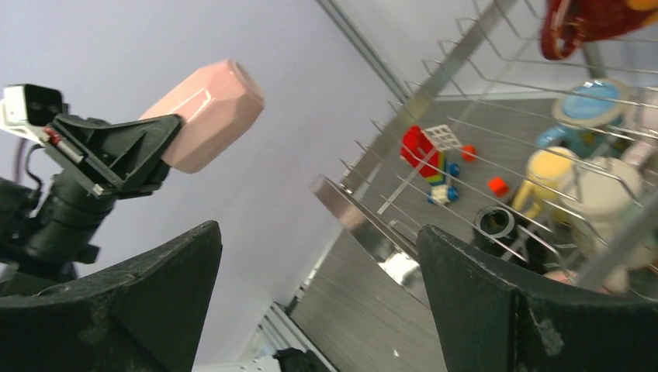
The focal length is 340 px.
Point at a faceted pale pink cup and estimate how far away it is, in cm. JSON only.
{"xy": [216, 100], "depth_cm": 32.1}
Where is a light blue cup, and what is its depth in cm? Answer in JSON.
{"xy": [583, 114], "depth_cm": 45.3}
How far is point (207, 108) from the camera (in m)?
0.32
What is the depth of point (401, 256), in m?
0.23
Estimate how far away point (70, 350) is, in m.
0.06
